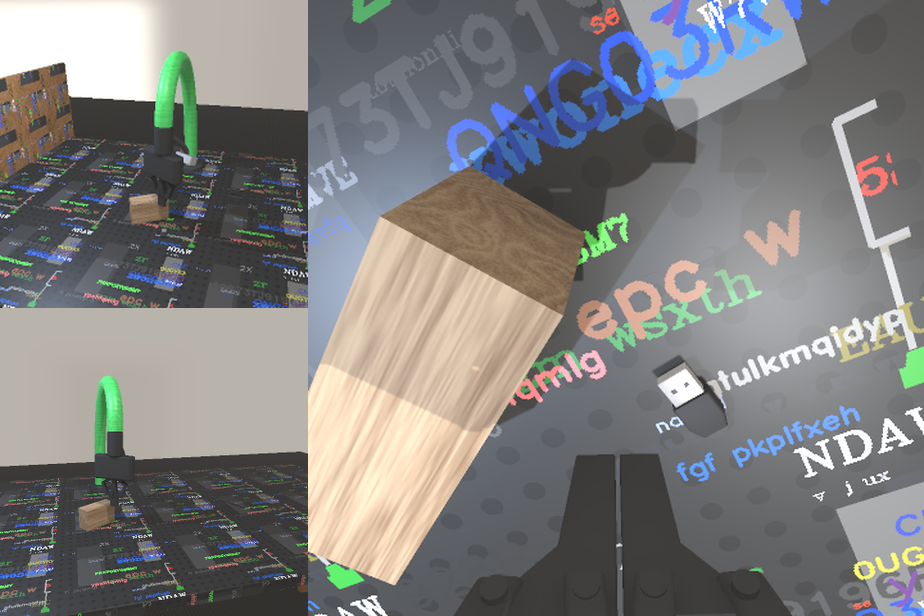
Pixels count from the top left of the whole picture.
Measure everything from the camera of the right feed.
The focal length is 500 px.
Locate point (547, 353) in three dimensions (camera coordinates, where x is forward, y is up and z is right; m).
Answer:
(0.179, -0.016, -0.024)

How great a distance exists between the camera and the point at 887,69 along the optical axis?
13.8cm

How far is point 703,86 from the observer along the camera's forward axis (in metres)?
0.141

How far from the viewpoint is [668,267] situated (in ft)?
0.538

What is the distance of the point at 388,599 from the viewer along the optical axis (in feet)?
0.781

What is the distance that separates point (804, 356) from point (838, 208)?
0.053 metres

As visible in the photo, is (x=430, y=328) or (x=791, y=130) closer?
(x=430, y=328)

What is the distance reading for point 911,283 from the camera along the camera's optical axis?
6.47 inches

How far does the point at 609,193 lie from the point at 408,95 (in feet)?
0.209

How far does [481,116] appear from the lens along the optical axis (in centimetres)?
14.6

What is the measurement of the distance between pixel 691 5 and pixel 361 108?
9.8 cm

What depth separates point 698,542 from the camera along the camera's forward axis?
0.217m

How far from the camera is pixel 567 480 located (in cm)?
20.4

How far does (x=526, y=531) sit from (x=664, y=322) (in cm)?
11.6

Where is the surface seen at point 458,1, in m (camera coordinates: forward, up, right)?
(0.134, 0.082, -0.042)
